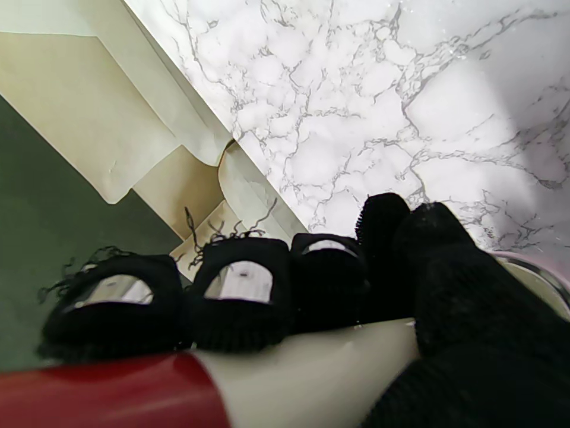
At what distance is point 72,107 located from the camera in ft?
1.476

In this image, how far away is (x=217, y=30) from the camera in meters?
0.332

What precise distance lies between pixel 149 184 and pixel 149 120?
0.099 metres

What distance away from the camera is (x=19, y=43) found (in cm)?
40.9

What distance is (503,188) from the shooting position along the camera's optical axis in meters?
0.262

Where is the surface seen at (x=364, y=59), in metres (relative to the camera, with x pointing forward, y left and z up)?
(0.256, -0.064, 0.122)

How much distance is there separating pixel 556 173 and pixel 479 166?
5.1 centimetres

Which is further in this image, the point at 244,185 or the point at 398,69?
the point at 244,185

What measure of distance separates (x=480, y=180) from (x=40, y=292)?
53.5cm

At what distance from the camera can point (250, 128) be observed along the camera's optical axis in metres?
0.419

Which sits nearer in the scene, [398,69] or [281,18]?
[398,69]

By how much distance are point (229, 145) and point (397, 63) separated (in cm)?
40.2

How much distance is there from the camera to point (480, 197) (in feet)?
0.924

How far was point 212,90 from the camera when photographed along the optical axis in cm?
41.1

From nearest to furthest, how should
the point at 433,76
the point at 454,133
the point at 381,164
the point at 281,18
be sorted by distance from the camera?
1. the point at 433,76
2. the point at 454,133
3. the point at 281,18
4. the point at 381,164

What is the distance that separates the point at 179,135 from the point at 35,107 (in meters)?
0.187

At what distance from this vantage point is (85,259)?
0.471 meters

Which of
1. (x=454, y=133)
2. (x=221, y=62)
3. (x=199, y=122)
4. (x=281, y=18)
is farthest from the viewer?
(x=199, y=122)

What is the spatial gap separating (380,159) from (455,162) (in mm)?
72

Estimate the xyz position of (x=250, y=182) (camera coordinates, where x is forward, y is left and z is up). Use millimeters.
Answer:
(626, 64, 60)

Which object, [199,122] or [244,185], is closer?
[199,122]

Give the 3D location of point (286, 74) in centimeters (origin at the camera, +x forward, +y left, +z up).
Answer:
(31.8, -0.2, 13.6)

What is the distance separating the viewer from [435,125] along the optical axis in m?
0.259
